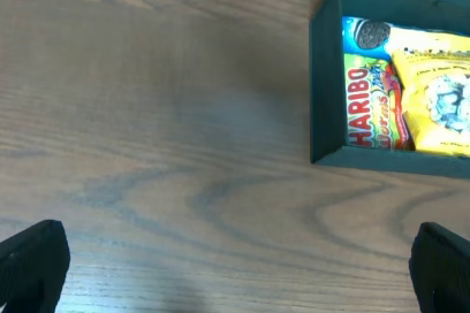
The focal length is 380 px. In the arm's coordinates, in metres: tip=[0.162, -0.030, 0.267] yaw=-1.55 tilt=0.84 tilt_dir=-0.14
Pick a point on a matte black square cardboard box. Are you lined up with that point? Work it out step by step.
Matte black square cardboard box: pixel (326, 75)
Spot straight below the gripper: (181, 249)
Offset right in the image ≈ 0.141 m
Offset up in the image ≈ 0.174 m
Image right, in the arm's axes = (cos(yaw), sin(yaw)) = (cos(-1.55), sin(-1.55)) = (0.021, -1.000)
Image up, in the arm's axes = (-sin(yaw), cos(yaw)) = (1.000, 0.021)
Move = offset right × image right + offset up × image up = 0.141 × (0.021, -1.000) + 0.174 × (1.000, 0.021) = (0.177, -0.137) m
Target = tip + move = (0.162, -0.030) + (0.177, -0.137) = (0.339, -0.167) m
Distance to move = √(0.177² + (-0.137)²) = 0.224 m
Lined up (within 0.02 m)? 0.224 ≥ 0.02, so no
